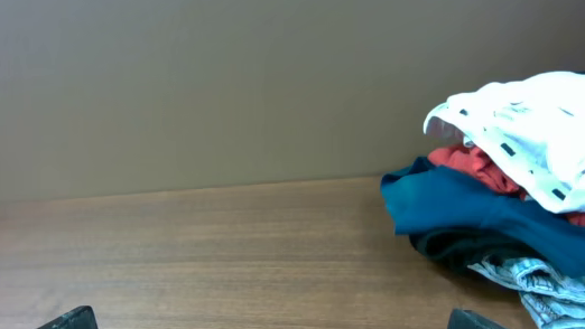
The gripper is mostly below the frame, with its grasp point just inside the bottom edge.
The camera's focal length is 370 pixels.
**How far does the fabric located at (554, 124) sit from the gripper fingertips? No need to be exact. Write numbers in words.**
Thirty-two centimetres

